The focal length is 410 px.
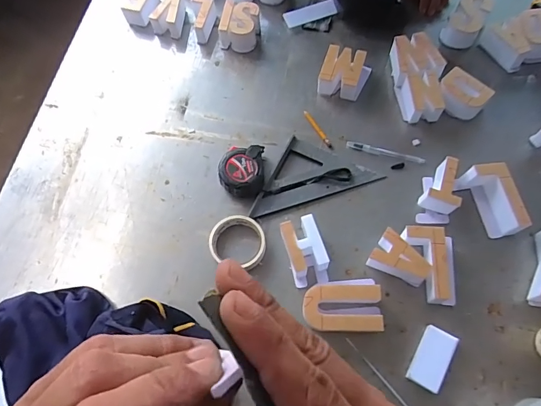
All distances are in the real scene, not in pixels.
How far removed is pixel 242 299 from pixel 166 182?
0.634 m

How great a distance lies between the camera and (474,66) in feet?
2.823

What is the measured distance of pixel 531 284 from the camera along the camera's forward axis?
0.642 m

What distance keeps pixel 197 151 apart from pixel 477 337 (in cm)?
55.6

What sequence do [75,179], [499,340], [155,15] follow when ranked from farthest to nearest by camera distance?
1. [155,15]
2. [75,179]
3. [499,340]

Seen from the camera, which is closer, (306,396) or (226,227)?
(306,396)

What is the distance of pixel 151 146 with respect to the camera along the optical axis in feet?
2.554

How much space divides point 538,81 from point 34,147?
3.337 ft

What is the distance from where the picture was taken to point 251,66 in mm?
852

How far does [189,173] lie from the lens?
0.748 m

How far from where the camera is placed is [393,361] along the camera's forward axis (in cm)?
60.7

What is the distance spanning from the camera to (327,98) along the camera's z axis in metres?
0.812

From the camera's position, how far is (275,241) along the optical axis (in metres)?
0.690

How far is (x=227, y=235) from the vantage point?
0.698 m

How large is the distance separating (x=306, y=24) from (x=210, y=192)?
0.438 metres

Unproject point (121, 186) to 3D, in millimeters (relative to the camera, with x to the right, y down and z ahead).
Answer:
(-276, -31, 747)

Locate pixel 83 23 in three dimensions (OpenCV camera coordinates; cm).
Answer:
(-41.7, -40.1, 90.4)

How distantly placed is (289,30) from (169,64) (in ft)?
0.879

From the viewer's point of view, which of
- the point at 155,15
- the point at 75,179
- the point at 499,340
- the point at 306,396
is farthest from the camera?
the point at 155,15

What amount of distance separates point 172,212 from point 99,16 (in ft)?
1.700

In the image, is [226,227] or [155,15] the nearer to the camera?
[226,227]

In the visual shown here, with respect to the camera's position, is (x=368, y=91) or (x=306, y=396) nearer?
(x=306, y=396)

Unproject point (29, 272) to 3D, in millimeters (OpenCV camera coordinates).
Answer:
(-412, 119, 690)
